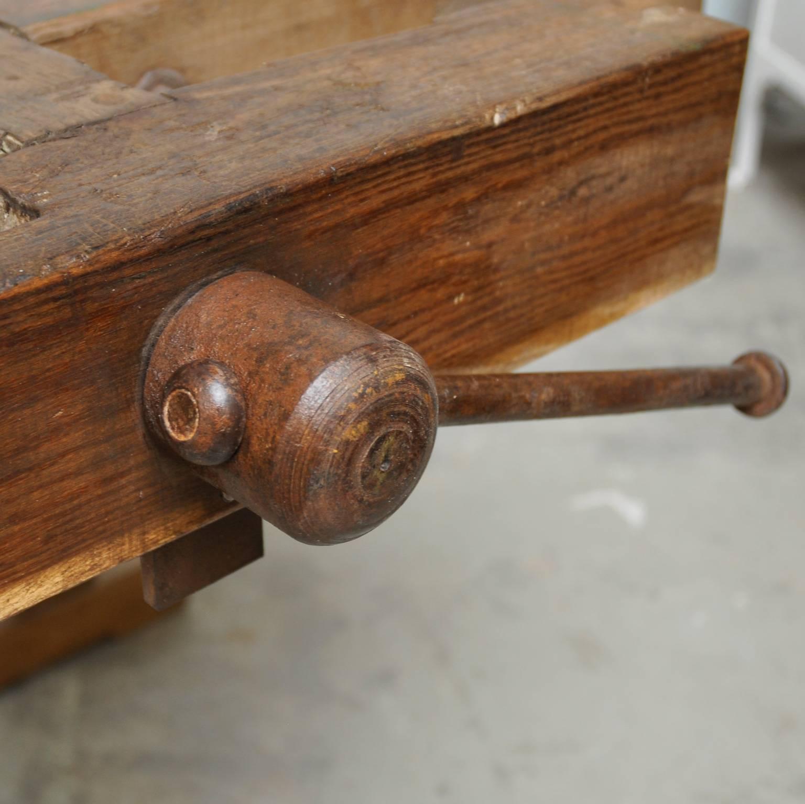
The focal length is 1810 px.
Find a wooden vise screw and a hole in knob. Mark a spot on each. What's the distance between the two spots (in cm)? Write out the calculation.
Wooden vise screw: pixel (360, 402), depth ≈ 56.9 cm
Hole in knob: pixel (181, 415), depth ≈ 58.7 cm
Gap across the image ≈ 5.9 cm
Depth gap = 58.7 − 56.9 = 1.8 cm
Distance = √(gap across the image² + depth gap²) = √(5.9² + 1.8²) = 6.2 cm
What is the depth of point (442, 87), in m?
0.692
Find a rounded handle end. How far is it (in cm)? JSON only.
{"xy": [767, 382], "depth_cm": 83.5}
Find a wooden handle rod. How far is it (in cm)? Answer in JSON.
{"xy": [612, 390], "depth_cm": 71.4}
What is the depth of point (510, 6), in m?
0.782
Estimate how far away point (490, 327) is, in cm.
72.5
